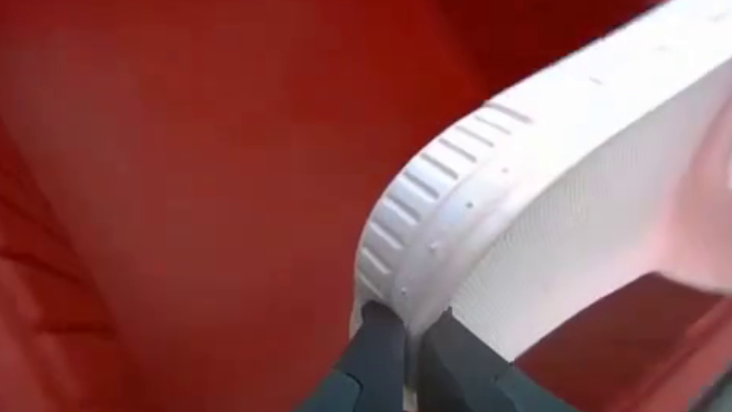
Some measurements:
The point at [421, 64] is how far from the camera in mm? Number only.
499
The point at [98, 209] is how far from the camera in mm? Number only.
358
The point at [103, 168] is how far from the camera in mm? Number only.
367
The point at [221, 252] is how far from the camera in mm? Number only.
382
